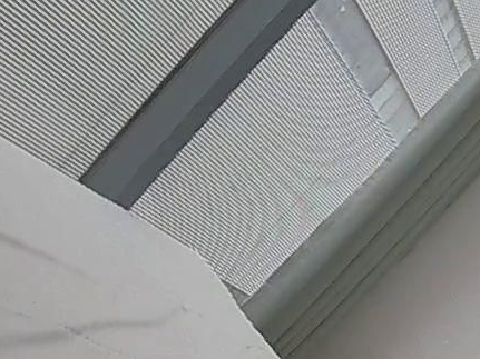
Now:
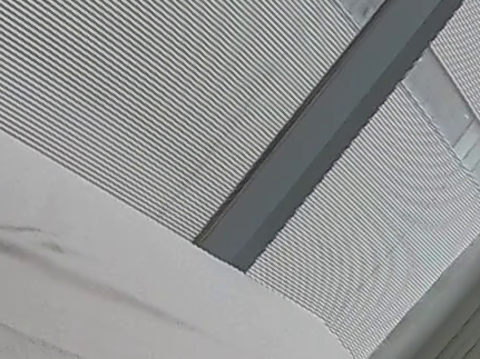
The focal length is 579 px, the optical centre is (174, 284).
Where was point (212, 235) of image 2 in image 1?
[99, 170]
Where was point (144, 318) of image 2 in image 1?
out of view
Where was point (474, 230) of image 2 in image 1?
[359, 178]
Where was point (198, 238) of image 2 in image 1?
[85, 175]
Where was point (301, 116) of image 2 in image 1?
[188, 59]
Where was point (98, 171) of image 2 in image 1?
out of view
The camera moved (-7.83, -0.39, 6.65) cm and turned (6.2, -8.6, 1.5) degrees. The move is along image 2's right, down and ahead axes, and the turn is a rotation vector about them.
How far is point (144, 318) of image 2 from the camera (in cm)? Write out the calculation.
Match in image 1: out of view, so can't triangulate
Depth by eye ≈ 68.8 cm
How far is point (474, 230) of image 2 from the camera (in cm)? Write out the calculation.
Match in image 1: (359, 178)
Lens distortion: too large to triangulate
Depth by eye ≈ 182.8 cm
